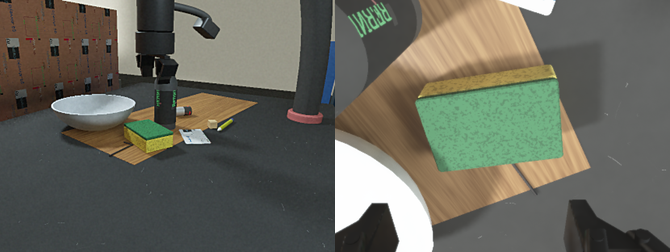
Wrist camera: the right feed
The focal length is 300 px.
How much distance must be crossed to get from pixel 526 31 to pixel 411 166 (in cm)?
15.5

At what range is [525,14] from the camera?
0.678ft

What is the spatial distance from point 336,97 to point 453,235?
245 millimetres

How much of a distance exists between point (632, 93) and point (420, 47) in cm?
16.4

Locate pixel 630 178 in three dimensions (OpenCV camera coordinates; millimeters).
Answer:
(118, 48, 276)

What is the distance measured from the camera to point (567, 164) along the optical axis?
26.9cm

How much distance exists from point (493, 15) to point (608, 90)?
0.340 feet

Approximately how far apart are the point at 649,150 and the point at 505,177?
128 mm

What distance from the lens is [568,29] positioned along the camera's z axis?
0.694 feet

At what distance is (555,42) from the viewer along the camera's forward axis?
21.6cm

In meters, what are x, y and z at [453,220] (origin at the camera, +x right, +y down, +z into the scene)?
(-0.051, 0.097, 0.307)

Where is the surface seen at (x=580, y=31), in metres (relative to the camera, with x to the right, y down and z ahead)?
(0.054, -0.066, 0.212)

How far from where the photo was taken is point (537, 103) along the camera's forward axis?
0.203 metres

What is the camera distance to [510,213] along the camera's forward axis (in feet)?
0.988

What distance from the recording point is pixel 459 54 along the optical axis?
8.68 inches

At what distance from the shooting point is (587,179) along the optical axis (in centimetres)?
27.8

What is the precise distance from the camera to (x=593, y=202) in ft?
0.957
